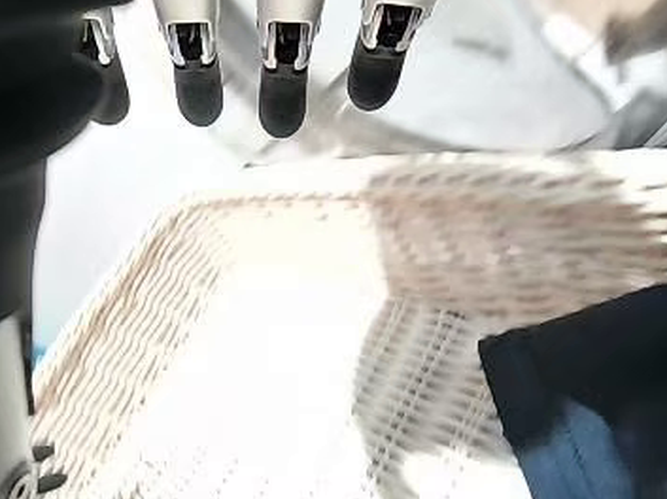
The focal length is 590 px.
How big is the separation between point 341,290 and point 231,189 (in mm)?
87

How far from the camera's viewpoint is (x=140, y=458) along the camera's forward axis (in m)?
0.339

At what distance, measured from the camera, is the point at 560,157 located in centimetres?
21.7

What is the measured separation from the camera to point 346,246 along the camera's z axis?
310 mm

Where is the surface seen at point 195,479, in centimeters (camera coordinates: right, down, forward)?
(-7.3, 12.3, 30.8)

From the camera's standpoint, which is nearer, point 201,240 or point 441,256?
point 441,256

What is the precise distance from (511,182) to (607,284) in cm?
4.7

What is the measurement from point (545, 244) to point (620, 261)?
2.3 cm

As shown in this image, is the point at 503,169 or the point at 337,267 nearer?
the point at 503,169

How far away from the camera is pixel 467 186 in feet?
0.774

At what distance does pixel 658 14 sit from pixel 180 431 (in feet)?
0.979

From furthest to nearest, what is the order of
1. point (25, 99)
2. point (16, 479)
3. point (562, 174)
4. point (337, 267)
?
point (337, 267)
point (562, 174)
point (16, 479)
point (25, 99)

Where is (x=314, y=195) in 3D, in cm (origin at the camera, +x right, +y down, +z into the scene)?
(-1.0, -2.6, 29.6)

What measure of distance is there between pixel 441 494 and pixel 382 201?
0.392 ft

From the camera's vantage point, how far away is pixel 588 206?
20.8 centimetres

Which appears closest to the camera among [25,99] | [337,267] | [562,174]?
[25,99]

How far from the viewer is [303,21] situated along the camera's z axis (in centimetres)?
13.9

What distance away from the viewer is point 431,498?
9.54 inches

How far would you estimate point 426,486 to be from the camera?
24.6 centimetres

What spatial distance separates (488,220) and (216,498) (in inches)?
7.34

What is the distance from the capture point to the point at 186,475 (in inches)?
12.33

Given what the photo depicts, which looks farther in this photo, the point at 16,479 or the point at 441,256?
the point at 441,256

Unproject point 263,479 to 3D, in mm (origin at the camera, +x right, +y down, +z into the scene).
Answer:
(-34, 111, 286)
